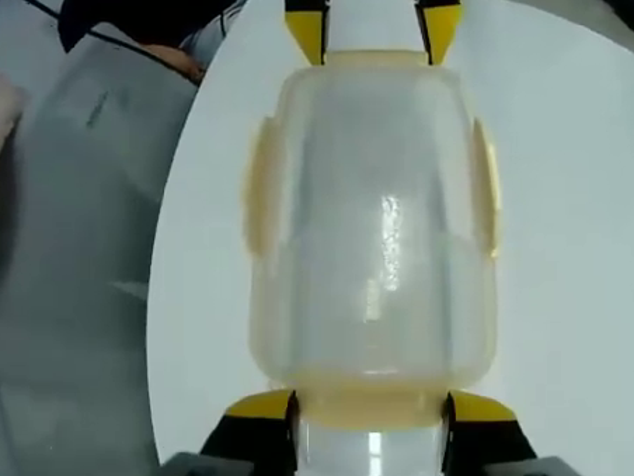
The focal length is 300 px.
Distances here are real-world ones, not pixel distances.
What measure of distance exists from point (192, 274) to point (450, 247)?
197mm

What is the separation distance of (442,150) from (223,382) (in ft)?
0.754

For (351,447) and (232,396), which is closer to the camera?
(351,447)

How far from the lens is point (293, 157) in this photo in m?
0.195

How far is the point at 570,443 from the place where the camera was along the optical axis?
0.132 m

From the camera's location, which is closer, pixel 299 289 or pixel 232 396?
pixel 299 289

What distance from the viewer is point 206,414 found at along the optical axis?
0.194 metres

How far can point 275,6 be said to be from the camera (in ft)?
1.158

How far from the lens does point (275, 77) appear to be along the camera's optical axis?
0.942 ft

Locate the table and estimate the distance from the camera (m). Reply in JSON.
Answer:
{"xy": [591, 256], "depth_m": 0.177}

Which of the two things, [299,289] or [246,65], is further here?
[246,65]

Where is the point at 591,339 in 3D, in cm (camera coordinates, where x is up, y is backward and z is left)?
(-8.5, -15.7, -22.6)

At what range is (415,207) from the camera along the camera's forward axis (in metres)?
0.169

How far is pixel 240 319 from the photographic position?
21.3cm

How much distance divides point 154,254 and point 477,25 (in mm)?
476

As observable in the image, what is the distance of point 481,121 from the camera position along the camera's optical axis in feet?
0.766

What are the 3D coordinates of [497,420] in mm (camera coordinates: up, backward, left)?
(-59, -68, -55)

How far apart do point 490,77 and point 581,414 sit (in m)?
0.353
